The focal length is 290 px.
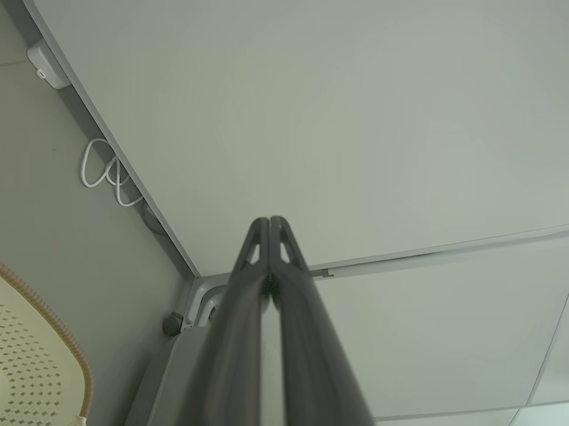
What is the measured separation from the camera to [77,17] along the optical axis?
1.710ft

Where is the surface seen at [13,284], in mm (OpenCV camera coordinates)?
(-335, 90, 342)

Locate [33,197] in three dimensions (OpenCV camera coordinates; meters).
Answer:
(-0.484, -0.029, 0.536)

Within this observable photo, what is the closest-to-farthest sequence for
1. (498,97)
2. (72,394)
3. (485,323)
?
(72,394), (498,97), (485,323)

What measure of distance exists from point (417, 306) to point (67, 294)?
102.0 centimetres

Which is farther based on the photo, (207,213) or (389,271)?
(389,271)

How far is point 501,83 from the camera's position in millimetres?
578

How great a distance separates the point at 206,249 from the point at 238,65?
53.6cm

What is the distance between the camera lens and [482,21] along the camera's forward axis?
1.698 feet

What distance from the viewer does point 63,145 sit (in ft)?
2.033

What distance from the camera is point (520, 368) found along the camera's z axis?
49.18 inches

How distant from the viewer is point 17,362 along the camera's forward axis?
0.406 meters

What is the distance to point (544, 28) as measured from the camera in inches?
20.23

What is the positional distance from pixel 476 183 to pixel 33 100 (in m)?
1.024

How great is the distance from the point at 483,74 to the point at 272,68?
42.8cm

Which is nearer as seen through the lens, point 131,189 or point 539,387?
point 131,189

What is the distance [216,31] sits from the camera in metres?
0.536

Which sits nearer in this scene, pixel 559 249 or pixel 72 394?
pixel 72 394

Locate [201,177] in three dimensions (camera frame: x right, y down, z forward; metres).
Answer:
(-0.211, -0.090, 0.734)

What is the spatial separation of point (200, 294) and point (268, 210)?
389mm

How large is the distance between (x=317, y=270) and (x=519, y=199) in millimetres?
579

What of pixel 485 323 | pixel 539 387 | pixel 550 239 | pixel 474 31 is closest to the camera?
pixel 474 31

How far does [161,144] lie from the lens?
68.1cm
